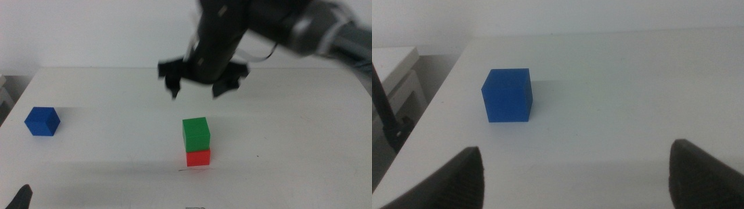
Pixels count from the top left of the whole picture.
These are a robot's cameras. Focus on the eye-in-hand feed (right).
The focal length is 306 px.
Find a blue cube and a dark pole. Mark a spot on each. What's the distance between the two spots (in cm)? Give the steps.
Blue cube: pixel (508, 95), depth ≈ 36.8 cm
Dark pole: pixel (376, 94), depth ≈ 40.6 cm
Gap in the image plane ≈ 18.0 cm
Depth gap = 40.6 - 36.8 = 3.8 cm
Straight-line distance = √(gap in the image plane² + depth gap²) = √(18.0² + 3.8²) = 18.4 cm
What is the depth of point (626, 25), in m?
0.621
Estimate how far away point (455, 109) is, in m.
0.424
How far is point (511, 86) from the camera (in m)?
0.366
